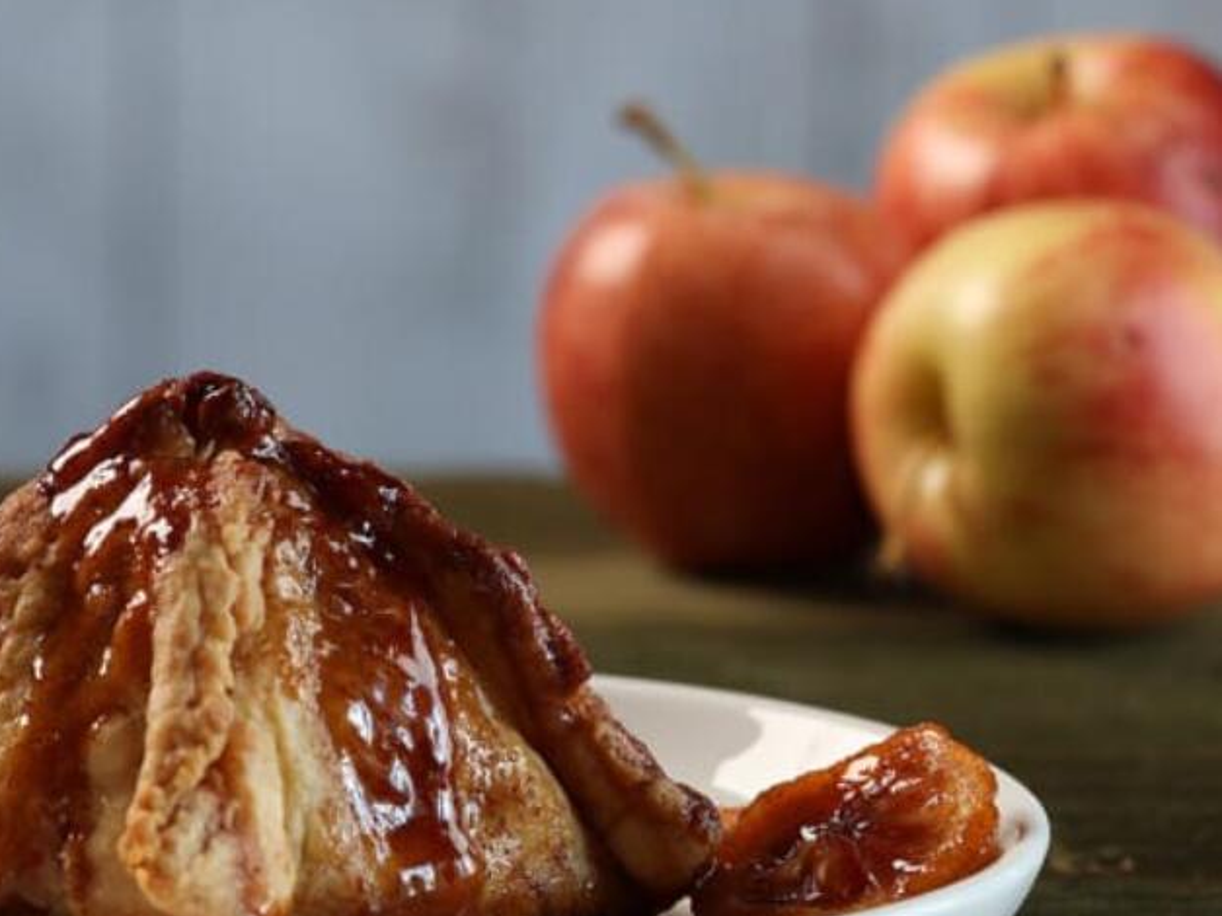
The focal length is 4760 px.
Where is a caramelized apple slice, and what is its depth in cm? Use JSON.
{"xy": [854, 835], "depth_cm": 57.4}
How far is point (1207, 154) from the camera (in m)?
0.950
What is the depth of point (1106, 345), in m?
0.856
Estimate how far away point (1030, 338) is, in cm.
86.2
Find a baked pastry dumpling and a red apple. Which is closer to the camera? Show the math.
Baked pastry dumpling: at (250, 714), depth: about 54.1 cm
Red apple: at (714, 361), depth: about 92.8 cm
Comparison: 54.1 < 92.8
Answer: baked pastry dumpling
